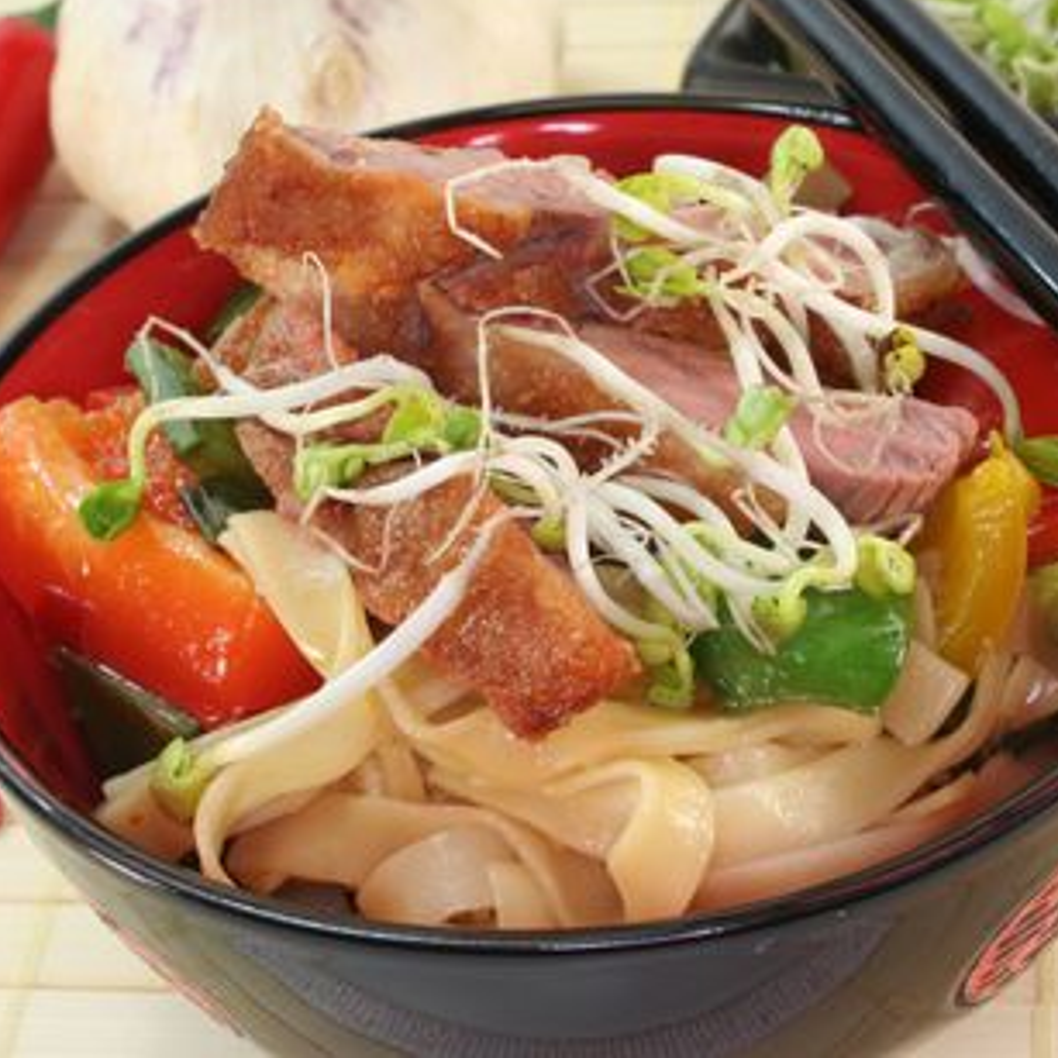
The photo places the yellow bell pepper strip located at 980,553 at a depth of 0.305 m.
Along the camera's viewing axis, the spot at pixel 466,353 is 0.309 m out.
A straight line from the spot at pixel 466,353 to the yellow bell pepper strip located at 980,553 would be 0.049 m long.
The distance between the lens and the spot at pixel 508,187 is 0.311 m.
